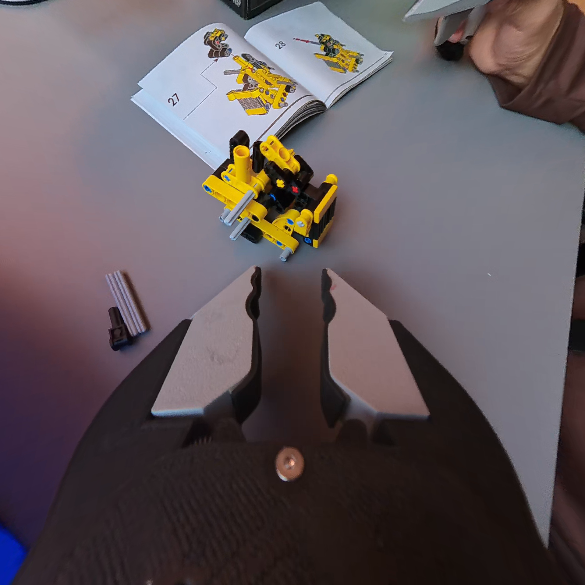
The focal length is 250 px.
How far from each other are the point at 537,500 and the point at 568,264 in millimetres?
191

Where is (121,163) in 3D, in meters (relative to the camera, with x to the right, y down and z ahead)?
(-0.115, -0.087, 0.165)

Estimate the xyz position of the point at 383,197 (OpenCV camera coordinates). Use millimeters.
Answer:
(75, -78, 201)

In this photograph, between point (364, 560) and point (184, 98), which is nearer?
point (364, 560)

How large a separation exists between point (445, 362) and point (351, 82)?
255 mm

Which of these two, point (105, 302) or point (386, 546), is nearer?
point (386, 546)

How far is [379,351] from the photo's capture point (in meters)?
0.08

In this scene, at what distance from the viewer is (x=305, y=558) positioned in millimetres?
39

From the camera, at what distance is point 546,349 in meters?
0.19

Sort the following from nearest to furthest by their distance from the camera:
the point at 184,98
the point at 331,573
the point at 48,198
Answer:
the point at 331,573 → the point at 48,198 → the point at 184,98

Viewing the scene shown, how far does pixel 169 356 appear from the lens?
7.8 cm

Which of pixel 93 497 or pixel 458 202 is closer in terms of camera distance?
pixel 93 497

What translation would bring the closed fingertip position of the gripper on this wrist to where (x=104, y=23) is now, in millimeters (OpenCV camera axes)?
(-152, -202, 46)

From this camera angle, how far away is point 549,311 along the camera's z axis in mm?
199

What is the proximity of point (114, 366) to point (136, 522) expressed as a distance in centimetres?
11.0

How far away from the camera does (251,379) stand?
7.2 centimetres

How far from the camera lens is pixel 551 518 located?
181 mm

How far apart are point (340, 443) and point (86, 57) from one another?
0.30 meters

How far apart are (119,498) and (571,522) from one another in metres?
0.29

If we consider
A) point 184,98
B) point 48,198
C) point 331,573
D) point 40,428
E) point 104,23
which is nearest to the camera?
point 331,573

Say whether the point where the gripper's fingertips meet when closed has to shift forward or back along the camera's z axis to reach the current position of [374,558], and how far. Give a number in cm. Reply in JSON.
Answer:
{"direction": "back", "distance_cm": 11.3}

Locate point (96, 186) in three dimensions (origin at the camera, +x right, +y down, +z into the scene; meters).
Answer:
(-0.125, -0.068, 0.157)

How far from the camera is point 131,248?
0.492 ft

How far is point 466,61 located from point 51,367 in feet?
1.60

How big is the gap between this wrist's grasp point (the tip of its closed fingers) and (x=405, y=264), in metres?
0.09

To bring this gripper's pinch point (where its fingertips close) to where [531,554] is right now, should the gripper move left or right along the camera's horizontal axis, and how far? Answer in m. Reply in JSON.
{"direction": "right", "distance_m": 0.041}

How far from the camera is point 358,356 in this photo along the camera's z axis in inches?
3.08
